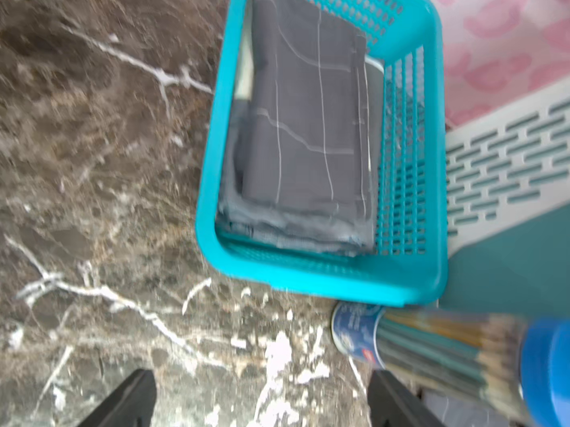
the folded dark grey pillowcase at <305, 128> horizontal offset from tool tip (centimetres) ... right by 4.3
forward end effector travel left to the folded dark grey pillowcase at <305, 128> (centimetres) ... 22.2
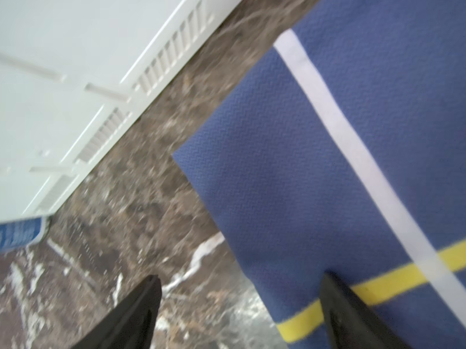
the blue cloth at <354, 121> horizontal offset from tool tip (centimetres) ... right by 5.3
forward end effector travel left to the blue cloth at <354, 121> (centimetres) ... 2.9
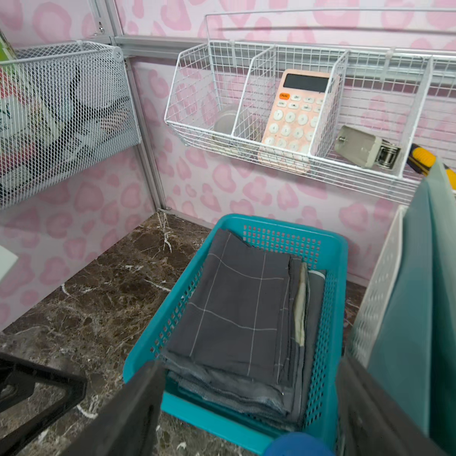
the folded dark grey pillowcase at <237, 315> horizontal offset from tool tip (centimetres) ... left by 1.8
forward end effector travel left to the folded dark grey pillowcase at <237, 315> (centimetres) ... 24.9
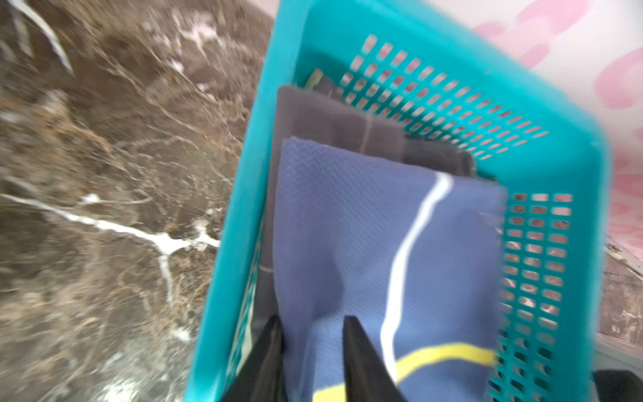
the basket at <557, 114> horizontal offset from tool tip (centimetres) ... right by 16.1
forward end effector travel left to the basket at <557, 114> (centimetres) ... 9.5
